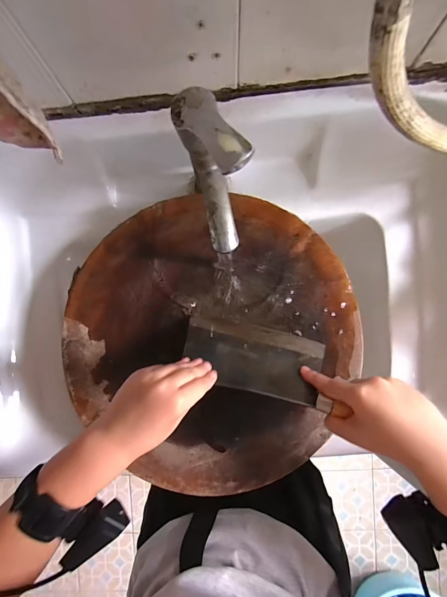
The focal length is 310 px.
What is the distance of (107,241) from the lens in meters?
0.434

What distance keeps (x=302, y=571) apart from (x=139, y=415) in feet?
0.901

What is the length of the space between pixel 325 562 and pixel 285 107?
1.800 feet

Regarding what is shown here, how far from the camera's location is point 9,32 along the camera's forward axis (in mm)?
321

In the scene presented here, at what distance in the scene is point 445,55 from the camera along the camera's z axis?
392 mm

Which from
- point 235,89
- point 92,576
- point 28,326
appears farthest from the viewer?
point 92,576

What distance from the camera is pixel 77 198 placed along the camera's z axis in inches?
18.82

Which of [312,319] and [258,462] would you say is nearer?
[258,462]

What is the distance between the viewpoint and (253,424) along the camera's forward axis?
14.90 inches

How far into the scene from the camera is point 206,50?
0.358 meters

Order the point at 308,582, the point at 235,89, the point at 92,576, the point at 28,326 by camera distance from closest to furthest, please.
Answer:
the point at 308,582, the point at 235,89, the point at 28,326, the point at 92,576

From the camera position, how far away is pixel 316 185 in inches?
18.84

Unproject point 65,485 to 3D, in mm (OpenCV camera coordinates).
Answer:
(-141, 167, 249)

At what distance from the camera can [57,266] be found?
47.9 cm

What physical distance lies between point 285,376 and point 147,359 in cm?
18.0

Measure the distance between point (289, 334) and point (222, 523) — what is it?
25.7cm

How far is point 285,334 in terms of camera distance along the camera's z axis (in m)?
0.398

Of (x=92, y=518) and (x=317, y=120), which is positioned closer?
(x=92, y=518)

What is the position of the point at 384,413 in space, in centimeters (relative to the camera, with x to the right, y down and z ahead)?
(14.1, 10.4, 26.4)

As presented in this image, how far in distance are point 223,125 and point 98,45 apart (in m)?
0.169

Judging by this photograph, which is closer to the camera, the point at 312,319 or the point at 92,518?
the point at 92,518

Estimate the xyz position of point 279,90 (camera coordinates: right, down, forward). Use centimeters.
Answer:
(6.4, -23.7, 41.6)

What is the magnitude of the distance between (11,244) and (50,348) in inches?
6.29
